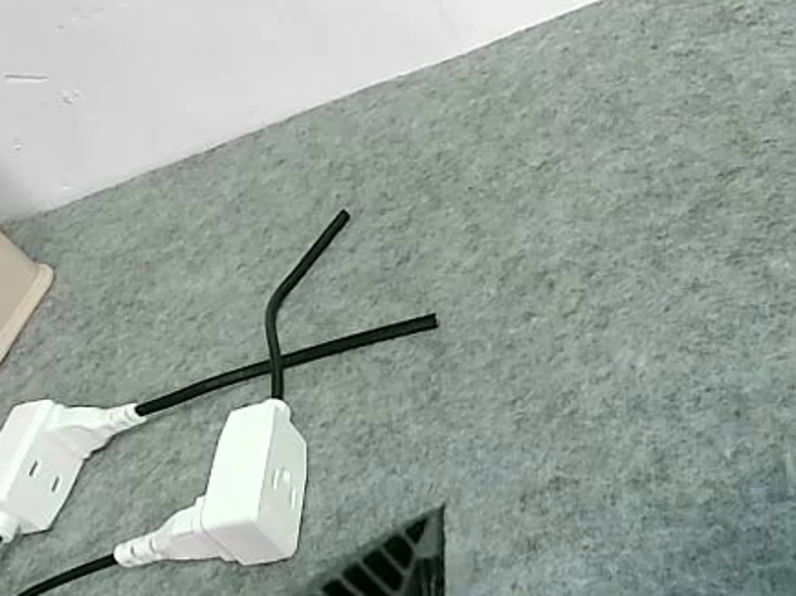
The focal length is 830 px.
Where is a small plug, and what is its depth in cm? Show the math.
Pixel: (39, 452)
Opposite edges: (6, 420), (74, 481)
Apparent size = √((74 - 6)² + (481 - 420)²) = 91 px
Physical size ≈ 3.6 cm
Depth = focal length × physical size / apparent size = 830 × 3.6 / 91 = 32.8 cm
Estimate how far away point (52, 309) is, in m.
0.436
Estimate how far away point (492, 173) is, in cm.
35.0
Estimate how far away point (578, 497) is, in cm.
23.5
